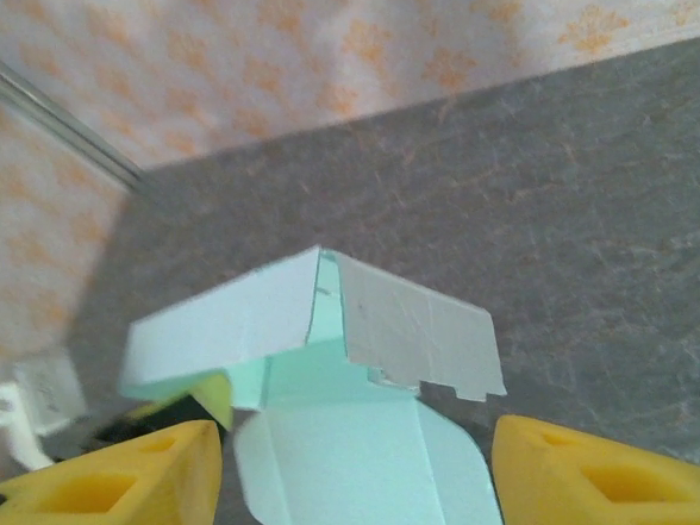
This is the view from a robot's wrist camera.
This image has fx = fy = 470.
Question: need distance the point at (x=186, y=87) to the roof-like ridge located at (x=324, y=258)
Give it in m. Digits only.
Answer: 0.545

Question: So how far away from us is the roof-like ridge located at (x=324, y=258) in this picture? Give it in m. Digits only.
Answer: 0.164

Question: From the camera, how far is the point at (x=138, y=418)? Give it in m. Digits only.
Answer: 0.261

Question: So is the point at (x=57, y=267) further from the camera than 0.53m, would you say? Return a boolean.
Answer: true

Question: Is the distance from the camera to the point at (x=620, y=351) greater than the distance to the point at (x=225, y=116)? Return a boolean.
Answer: false

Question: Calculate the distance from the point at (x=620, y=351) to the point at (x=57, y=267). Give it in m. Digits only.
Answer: 0.746

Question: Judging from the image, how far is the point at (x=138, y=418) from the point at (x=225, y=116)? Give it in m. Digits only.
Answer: 0.487

